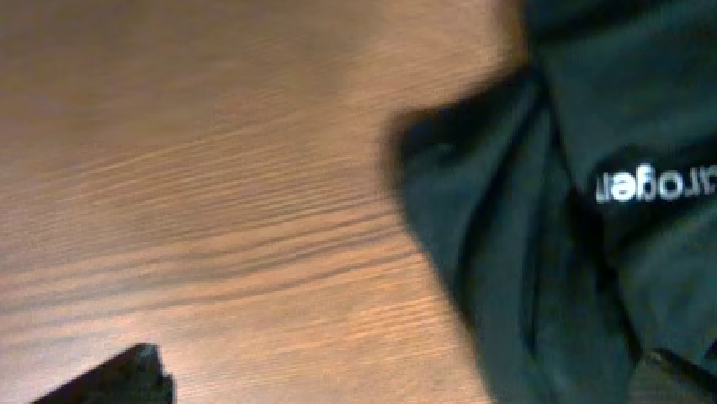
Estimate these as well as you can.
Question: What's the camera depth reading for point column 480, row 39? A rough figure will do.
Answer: Somewhere near 20 centimetres.

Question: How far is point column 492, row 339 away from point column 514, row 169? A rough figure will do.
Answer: Approximately 7 centimetres.

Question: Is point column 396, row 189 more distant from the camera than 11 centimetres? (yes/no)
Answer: Yes.

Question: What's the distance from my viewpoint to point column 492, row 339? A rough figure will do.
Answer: 21 centimetres from the camera.

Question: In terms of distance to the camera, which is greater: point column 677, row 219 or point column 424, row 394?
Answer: Point column 424, row 394 is the more distant one.

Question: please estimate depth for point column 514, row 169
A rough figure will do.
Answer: Point column 514, row 169 sits about 19 centimetres away.

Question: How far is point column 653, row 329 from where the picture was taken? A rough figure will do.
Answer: It's roughly 19 centimetres from the lens.

